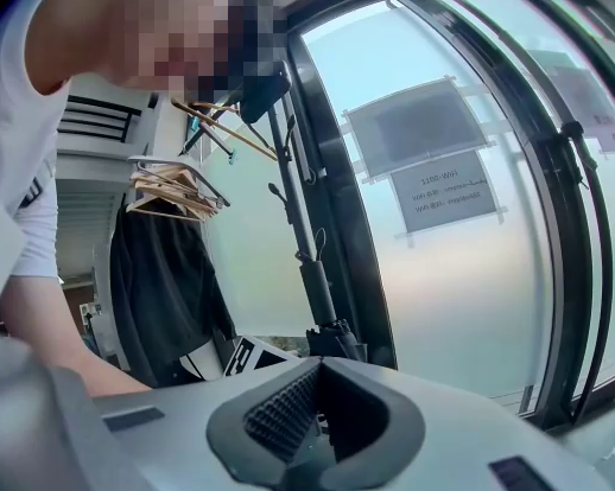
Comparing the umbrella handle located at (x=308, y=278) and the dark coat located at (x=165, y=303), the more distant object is the dark coat.
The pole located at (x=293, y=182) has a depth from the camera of 14.6 inches.
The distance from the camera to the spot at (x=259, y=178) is 33.5 inches.
